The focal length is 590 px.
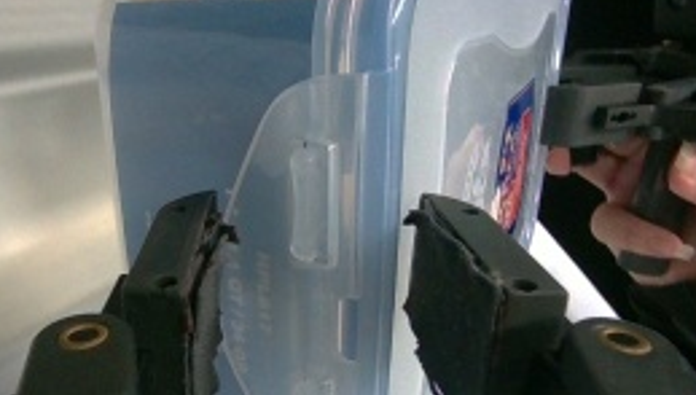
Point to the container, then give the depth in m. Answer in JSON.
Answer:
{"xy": [232, 103], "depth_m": 0.105}

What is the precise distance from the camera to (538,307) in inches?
2.93

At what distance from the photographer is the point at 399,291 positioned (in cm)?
11.0

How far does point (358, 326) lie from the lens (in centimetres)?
10.0

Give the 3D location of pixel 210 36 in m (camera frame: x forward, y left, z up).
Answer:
(0.103, 0.025, 0.029)

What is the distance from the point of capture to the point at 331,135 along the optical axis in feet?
0.304

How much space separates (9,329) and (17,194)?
1.76 inches

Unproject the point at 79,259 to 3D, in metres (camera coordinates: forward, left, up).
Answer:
(0.171, 0.083, -0.019)

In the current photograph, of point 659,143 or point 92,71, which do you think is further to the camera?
point 659,143

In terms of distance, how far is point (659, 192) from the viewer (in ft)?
0.994

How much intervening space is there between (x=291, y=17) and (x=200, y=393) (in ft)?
0.198

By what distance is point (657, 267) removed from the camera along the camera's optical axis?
322 mm

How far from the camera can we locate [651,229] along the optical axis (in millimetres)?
312

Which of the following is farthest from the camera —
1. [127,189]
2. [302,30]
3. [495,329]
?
[127,189]

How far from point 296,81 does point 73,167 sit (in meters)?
0.126

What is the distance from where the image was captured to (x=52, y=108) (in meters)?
0.197

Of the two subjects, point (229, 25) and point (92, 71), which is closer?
point (229, 25)
